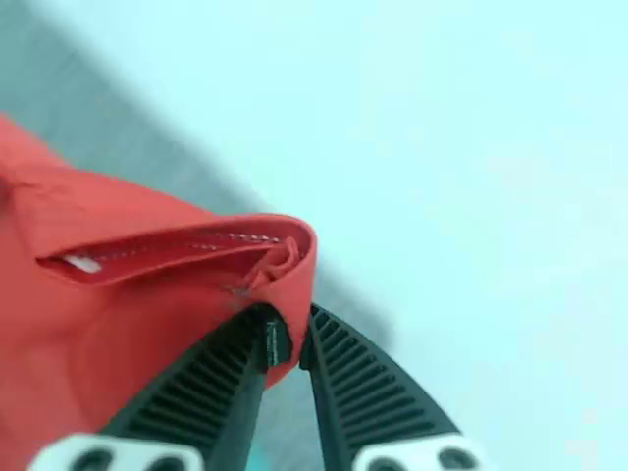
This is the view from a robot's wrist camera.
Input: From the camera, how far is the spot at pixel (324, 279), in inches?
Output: 24.2 inches
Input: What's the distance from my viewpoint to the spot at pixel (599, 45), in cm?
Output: 38.9 centimetres
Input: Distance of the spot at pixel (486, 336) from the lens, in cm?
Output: 57.8 centimetres
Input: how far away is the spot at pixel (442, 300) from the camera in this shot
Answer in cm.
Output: 57.6 centimetres
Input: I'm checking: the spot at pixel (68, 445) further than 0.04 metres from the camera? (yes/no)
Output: Yes
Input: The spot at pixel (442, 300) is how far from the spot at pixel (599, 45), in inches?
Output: 12.8 inches
